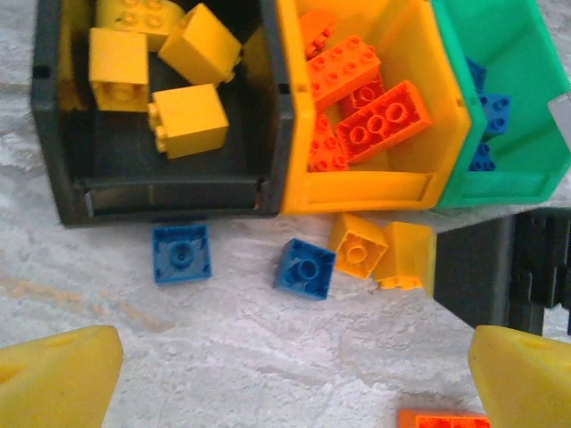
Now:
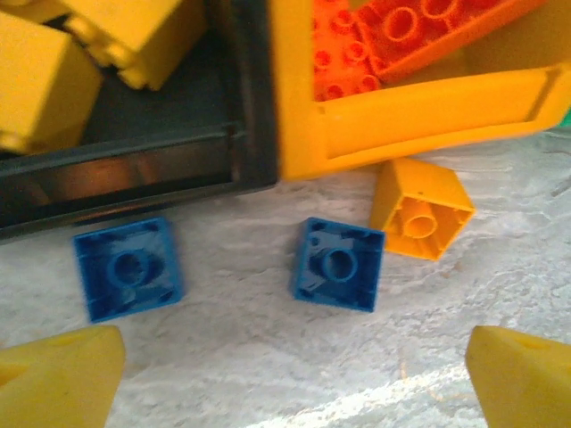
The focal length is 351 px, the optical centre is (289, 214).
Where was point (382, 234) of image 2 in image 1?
[334, 254]
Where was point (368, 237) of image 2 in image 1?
[326, 255]
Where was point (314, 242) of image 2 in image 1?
[293, 255]
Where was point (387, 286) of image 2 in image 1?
[334, 294]
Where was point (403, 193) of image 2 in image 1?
[348, 231]
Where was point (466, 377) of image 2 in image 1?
[380, 361]
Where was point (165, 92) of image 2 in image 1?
[210, 154]
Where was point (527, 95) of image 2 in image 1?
[417, 186]
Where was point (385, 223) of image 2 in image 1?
[337, 248]
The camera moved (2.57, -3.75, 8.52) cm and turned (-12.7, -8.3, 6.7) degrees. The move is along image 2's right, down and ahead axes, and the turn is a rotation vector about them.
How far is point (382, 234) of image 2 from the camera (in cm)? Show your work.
In image 1: (334, 254)
Lens distortion: small
With the camera's turn undone = (334, 254) rotated by (12.7, 8.3, -6.7) degrees = (387, 167)
Shift in y = 167 - 234 = -67 px
Pixels from centre = 167 - 214 = -47 px
Depth = (focal length * move down - pixels from centre * move ahead) / shift = (351 * (-3.75) - (-47) * 8.52) / (-67) = (-1316.25 - (-400.44)) / (-67) = -915.81 / (-67) = 13.7 cm
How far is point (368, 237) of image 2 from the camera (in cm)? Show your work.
In image 1: (326, 255)
Lens distortion: small
With the camera's turn undone = (326, 255) rotated by (12.7, 8.3, -6.7) degrees = (379, 169)
Shift in y = 169 - 237 = -68 px
Pixels from centre = 169 - 214 = -45 px
Depth = (focal length * move down - pixels from centre * move ahead) / shift = (351 * (-3.75) - (-45) * 8.52) / (-68) = (-1316.25 - (-383.4)) / (-68) = -932.85 / (-68) = 13.7 cm
